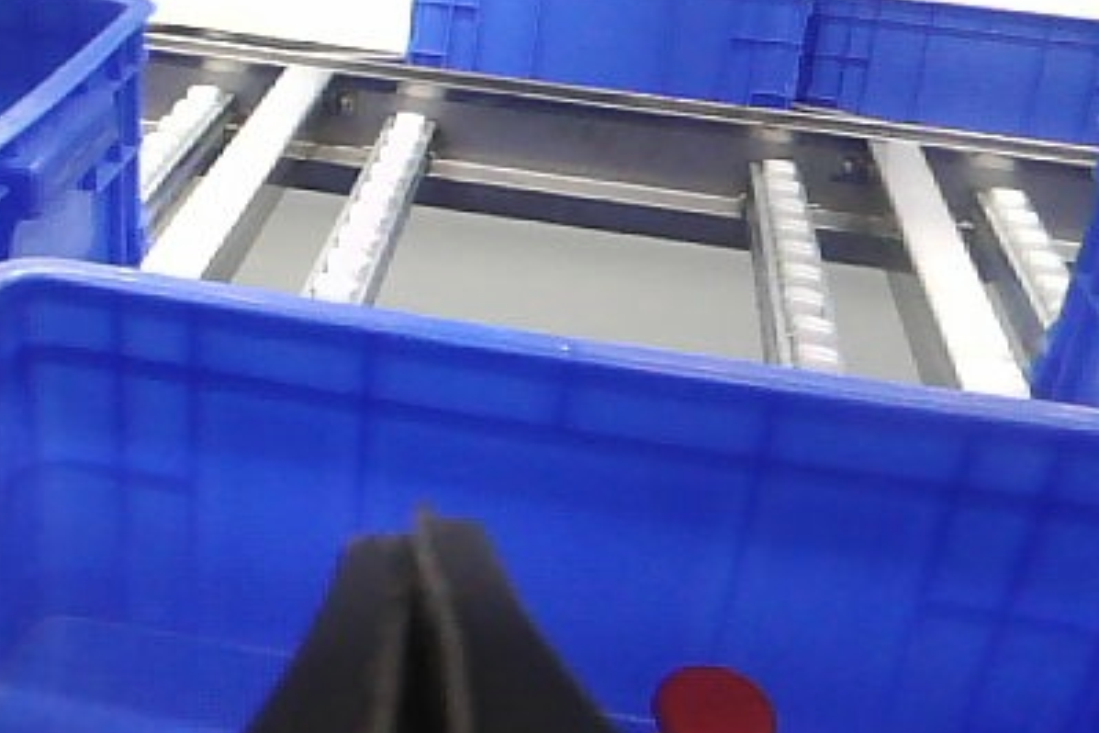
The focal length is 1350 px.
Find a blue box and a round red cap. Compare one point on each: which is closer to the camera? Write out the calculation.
Blue box: at (582, 15), depth ≈ 147.9 cm
Round red cap: at (712, 712), depth ≈ 43.8 cm
Compare the depths: 43.8 < 147.9
Closer: round red cap
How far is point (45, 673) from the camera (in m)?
0.53
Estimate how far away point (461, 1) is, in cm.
149.3
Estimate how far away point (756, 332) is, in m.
0.96
